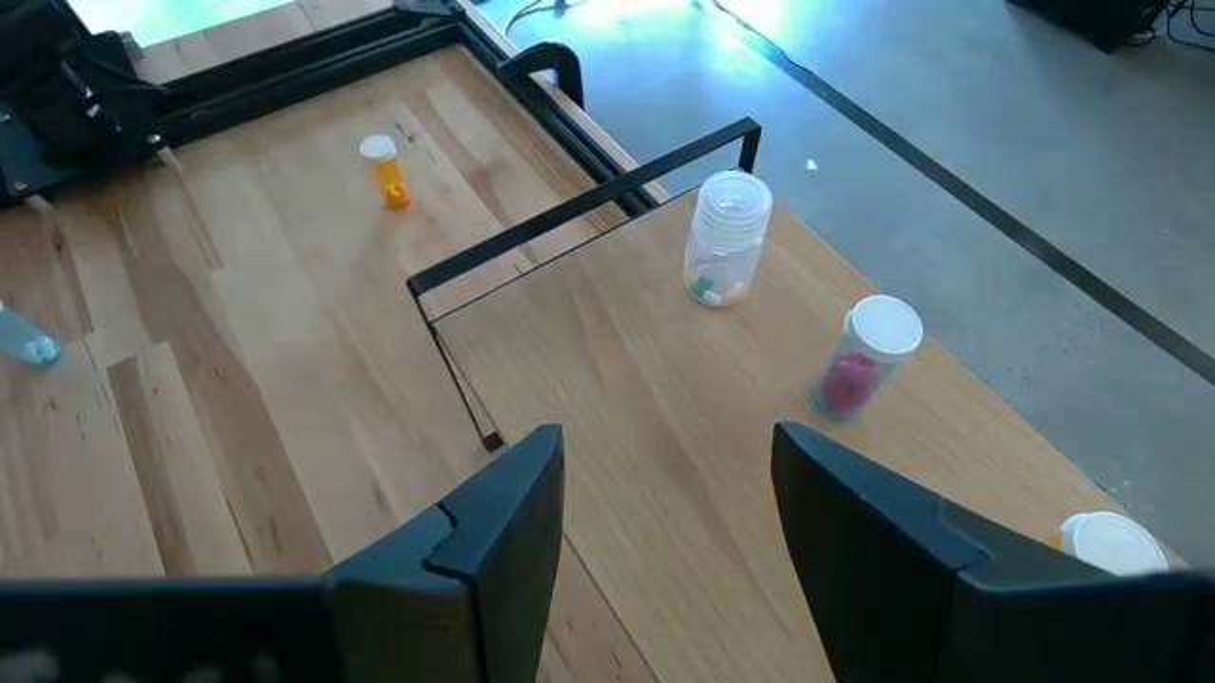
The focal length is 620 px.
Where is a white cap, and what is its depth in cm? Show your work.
Pixel: (1107, 541)
Opposite edges: (1064, 543), (1157, 543)
Apparent size = 1157 - 1064 = 93 px
True size ≈ 2.7 cm
Depth = focal length · true size / apparent size = 620 · 2.7 / 93 = 18.0 cm
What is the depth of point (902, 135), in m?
1.883
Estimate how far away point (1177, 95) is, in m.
1.987
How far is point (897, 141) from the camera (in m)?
1.868
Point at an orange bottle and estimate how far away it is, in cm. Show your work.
Pixel: (376, 148)
Opposite edges: (372, 137), (405, 207)
Apparent size = √((405 - 372)² + (207 - 137)²) = 77 px
True size ≈ 6.3 cm
Depth = focal length · true size / apparent size = 620 · 6.3 / 77 = 50.7 cm
